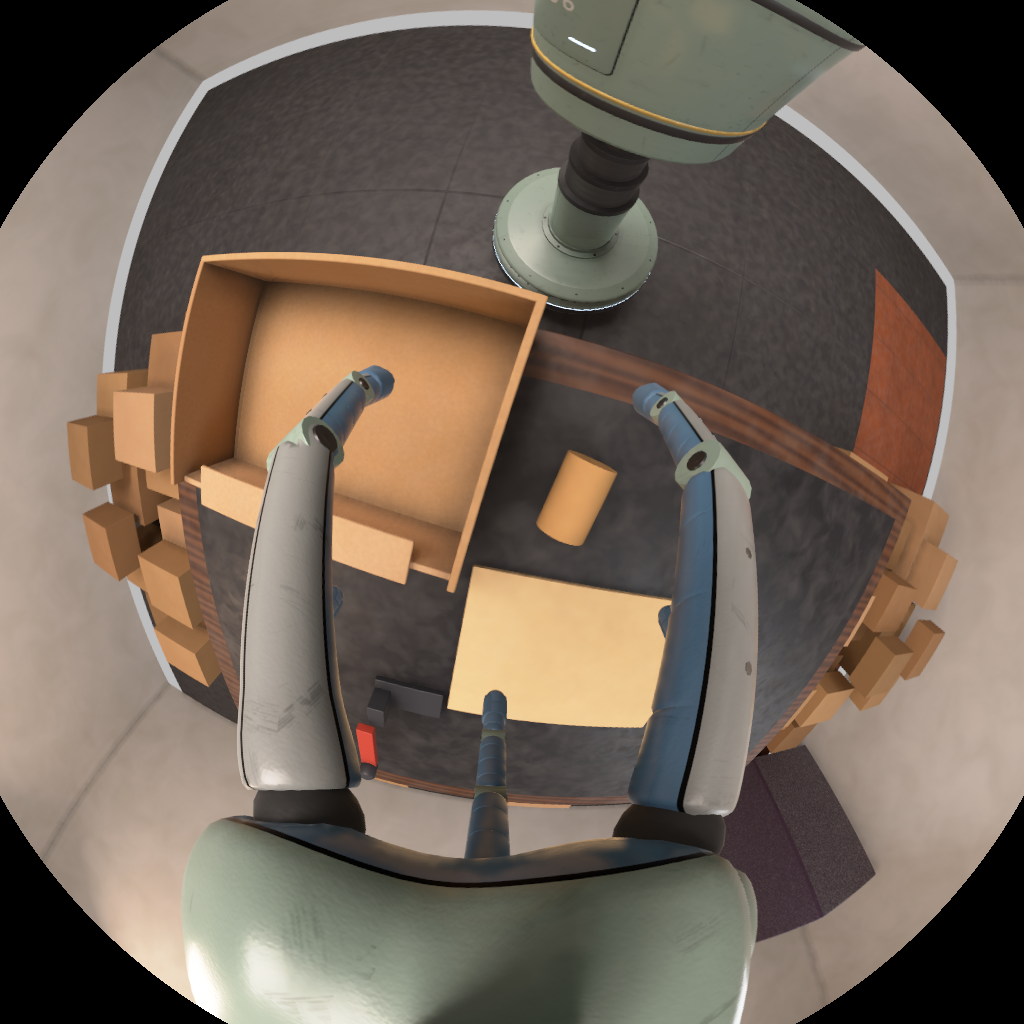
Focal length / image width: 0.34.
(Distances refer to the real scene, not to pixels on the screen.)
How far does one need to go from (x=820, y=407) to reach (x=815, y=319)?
0.38m

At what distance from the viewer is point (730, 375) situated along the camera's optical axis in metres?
1.03

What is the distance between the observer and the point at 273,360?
356 mm

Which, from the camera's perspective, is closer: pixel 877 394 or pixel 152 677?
pixel 877 394

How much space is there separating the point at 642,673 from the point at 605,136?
757mm

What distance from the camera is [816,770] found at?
1.42 meters

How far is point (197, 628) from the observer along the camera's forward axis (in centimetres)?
109.9

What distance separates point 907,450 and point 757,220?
154.1 cm

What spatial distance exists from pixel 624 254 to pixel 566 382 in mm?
637

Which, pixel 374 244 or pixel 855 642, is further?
pixel 855 642

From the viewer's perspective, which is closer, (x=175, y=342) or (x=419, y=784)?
(x=419, y=784)

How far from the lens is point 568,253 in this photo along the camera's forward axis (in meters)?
0.70

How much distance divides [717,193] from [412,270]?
1.44 metres

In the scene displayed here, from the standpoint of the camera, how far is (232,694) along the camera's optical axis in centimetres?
59.9

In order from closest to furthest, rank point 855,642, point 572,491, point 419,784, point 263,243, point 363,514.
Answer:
1. point 572,491
2. point 363,514
3. point 419,784
4. point 263,243
5. point 855,642

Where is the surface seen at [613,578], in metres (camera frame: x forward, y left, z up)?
(0.462, -0.138, -0.091)

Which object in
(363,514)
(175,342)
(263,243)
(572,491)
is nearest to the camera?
(572,491)

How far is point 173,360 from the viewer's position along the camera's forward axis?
777 mm

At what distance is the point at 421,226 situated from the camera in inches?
34.69

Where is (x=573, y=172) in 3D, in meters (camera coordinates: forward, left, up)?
(0.407, -0.108, 0.594)

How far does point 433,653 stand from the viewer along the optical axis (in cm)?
51.1

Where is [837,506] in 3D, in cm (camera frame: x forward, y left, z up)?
(42.3, -55.8, 0.9)

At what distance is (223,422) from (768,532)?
0.80 meters
